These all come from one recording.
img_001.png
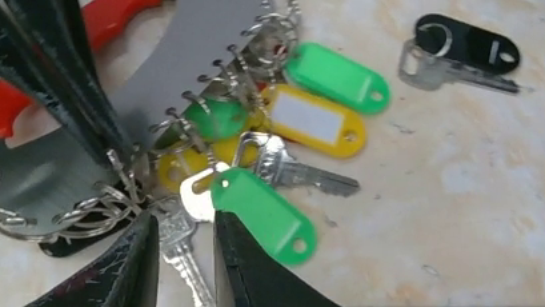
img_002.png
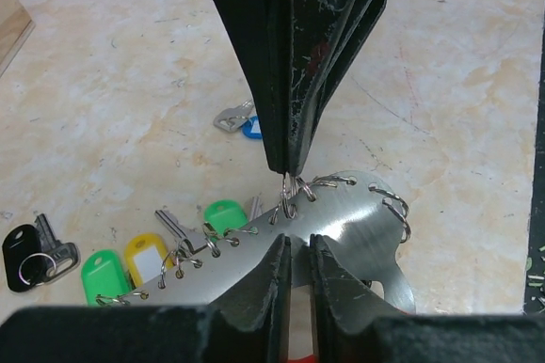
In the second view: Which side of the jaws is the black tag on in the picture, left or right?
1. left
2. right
1
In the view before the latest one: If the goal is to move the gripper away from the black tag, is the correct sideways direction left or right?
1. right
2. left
2
